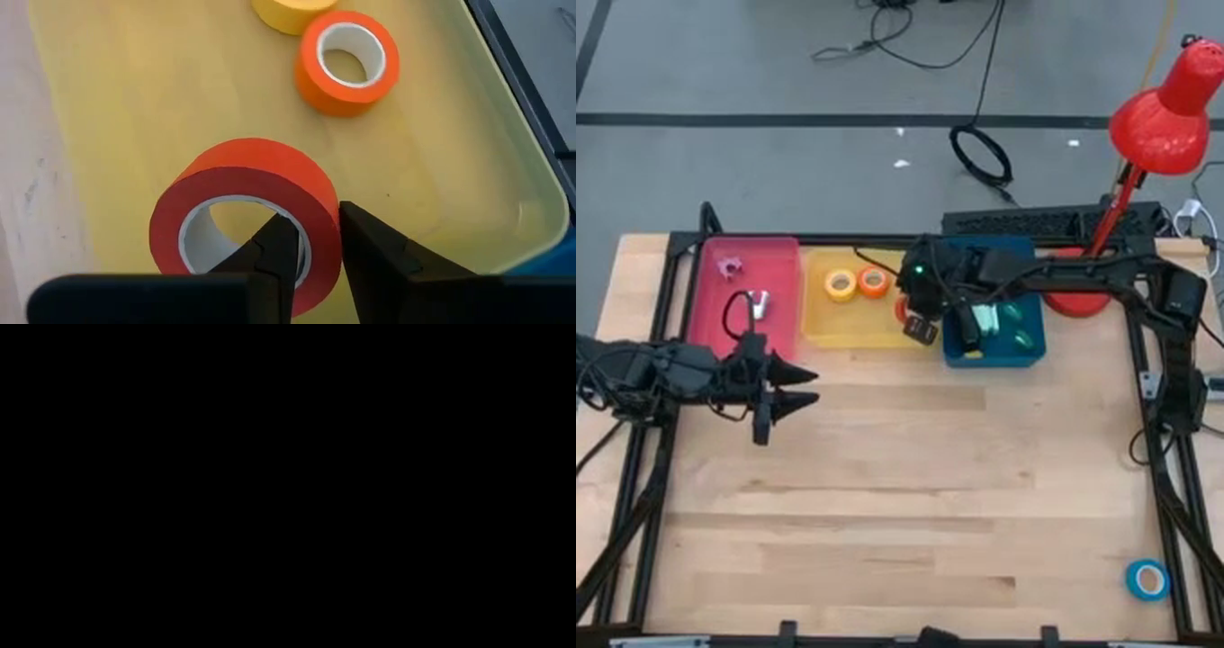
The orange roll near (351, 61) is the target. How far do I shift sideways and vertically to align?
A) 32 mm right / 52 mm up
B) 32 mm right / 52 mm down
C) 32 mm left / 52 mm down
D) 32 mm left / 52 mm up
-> A)
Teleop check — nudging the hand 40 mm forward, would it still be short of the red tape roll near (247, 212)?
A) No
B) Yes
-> B)
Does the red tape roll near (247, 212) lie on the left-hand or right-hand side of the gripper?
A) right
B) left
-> B)
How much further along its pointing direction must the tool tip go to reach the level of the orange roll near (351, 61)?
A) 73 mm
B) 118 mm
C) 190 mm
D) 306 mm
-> B)
